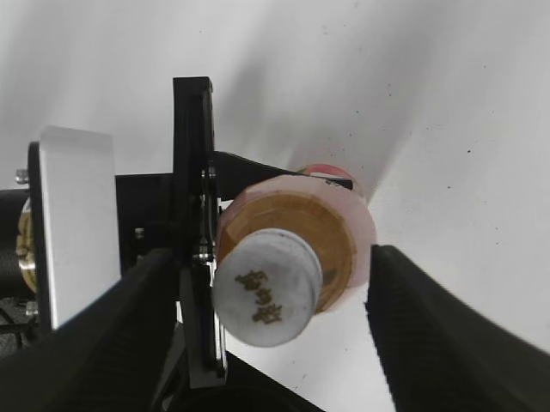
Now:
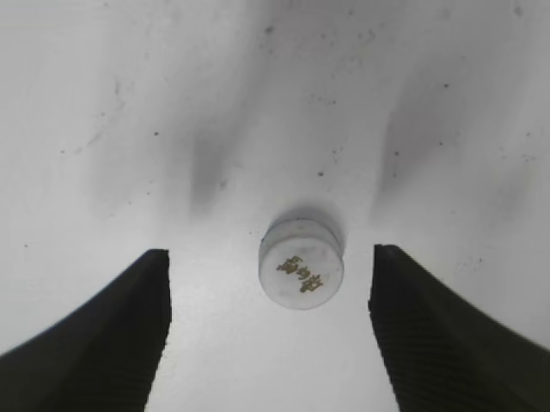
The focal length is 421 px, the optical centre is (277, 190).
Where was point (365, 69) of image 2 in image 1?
out of view
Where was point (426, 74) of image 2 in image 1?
out of view
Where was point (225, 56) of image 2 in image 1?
out of view
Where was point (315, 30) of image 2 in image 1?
out of view
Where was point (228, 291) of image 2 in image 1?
out of view
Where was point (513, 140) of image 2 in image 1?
out of view
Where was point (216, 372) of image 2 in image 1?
out of view
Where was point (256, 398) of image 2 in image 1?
out of view
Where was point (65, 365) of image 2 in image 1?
on the gripper
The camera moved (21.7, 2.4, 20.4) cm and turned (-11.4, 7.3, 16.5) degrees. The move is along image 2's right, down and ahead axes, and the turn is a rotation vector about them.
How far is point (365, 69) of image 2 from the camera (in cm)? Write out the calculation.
Match in image 1: out of view, so can't triangulate
Depth by eye ~ 12.6 cm
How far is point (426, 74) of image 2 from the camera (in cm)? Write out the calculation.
Match in image 1: out of view, so can't triangulate
Depth by eye ~ 12.6 cm
